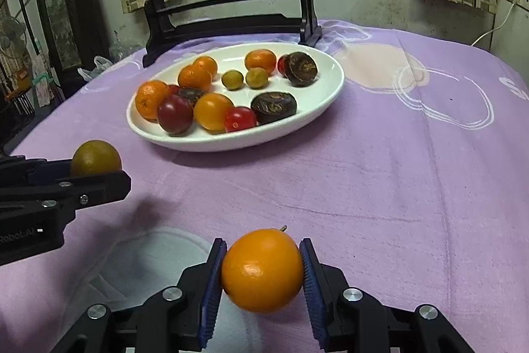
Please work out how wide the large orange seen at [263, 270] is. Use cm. 3.3 cm.
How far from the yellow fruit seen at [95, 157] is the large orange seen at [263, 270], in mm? 122 mm.
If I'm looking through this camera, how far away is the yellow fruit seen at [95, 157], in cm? 13.5 cm.
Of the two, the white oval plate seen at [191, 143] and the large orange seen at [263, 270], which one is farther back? The white oval plate.
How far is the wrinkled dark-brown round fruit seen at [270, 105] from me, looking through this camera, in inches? 8.8 in.
